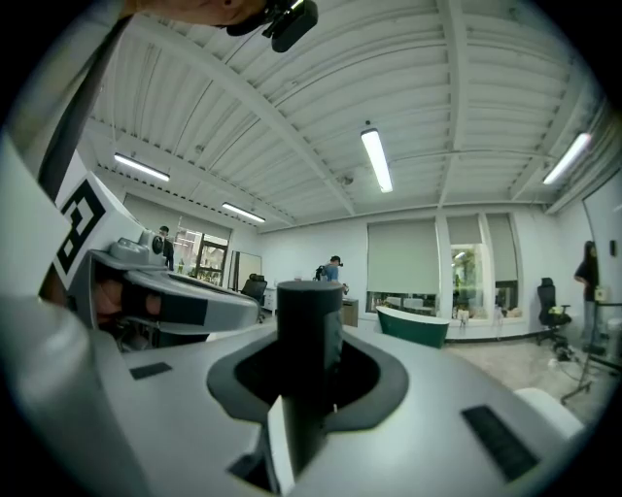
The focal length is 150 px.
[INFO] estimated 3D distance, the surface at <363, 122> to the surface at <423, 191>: 192 centimeters.
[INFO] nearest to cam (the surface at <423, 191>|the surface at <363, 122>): The surface at <363, 122>.
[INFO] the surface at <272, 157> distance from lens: 203 centimeters.
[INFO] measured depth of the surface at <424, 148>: 148 centimeters.
